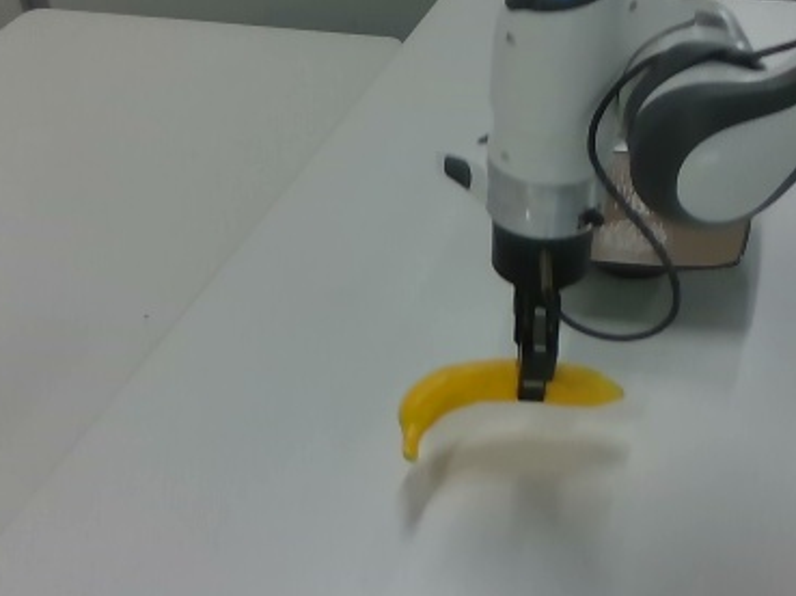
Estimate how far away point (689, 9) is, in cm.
85.7
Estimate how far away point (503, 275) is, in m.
0.97
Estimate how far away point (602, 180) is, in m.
0.91
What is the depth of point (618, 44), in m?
0.84
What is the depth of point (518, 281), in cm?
96.7
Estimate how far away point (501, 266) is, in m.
0.97
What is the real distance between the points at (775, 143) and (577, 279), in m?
0.22
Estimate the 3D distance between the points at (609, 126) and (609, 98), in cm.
3.1
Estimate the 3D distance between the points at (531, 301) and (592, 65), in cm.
20.1
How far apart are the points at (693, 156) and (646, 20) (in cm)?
11.2
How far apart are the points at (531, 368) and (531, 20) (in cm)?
27.9
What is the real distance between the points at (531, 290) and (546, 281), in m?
0.01
